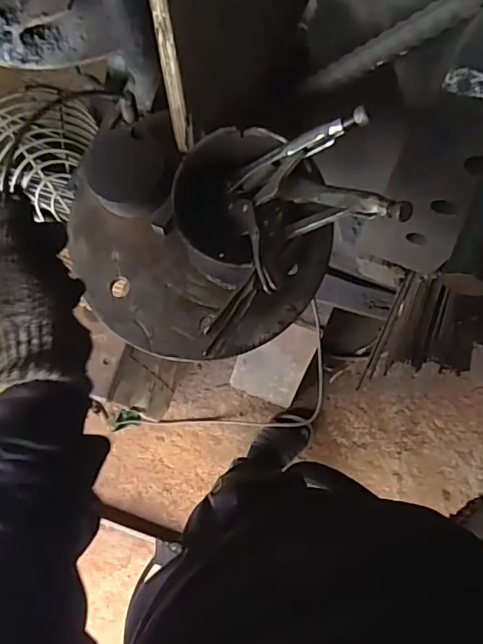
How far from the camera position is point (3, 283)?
334 millimetres

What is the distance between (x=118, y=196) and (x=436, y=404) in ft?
3.489

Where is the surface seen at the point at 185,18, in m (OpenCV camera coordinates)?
(-0.043, -0.225, 0.408)

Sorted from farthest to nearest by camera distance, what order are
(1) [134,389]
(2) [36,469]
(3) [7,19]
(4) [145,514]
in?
(4) [145,514] > (1) [134,389] > (3) [7,19] > (2) [36,469]

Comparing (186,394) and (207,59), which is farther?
(186,394)

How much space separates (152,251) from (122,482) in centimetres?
92.8

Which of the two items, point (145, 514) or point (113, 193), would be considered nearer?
point (113, 193)

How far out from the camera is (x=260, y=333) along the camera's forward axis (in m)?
0.475

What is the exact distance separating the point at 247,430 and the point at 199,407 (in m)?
0.138

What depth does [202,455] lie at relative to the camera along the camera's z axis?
50.53 inches

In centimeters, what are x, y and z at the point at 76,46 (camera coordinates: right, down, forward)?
(-18.5, -30.4, 60.1)

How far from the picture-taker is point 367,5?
1.635 ft

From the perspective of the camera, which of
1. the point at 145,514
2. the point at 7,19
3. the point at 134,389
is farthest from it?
the point at 145,514

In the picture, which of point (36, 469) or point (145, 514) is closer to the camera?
point (36, 469)

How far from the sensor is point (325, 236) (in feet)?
1.581

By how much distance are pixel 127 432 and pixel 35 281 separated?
1.016m

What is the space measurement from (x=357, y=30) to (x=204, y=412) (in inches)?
38.12

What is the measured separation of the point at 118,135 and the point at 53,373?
0.242 metres

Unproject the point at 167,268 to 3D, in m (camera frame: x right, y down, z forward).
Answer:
(-0.069, -0.048, 0.486)

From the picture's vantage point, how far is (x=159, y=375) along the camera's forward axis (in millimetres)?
1055

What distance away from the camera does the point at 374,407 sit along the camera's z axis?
1.290 m

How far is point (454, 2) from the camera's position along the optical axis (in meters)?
0.380

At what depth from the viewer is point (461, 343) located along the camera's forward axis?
87.8 centimetres
